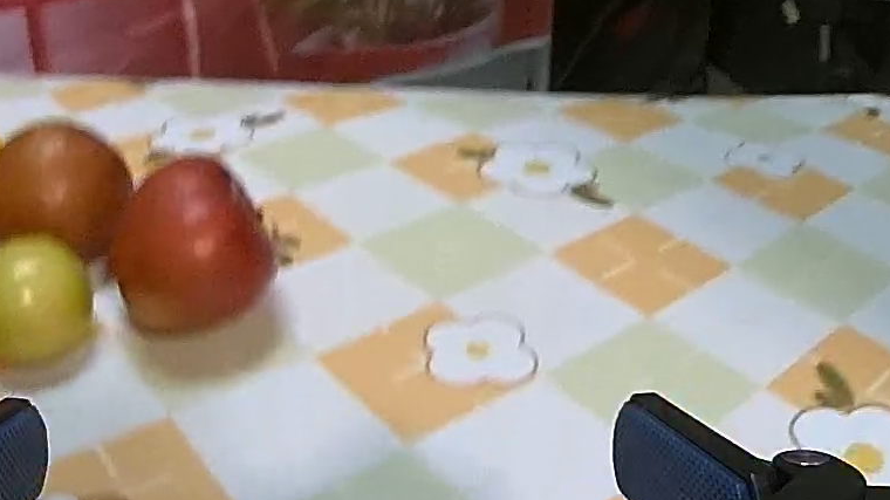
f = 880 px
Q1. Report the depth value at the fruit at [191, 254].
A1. 11.5 in.

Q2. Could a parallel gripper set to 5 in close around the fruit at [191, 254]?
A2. Yes.

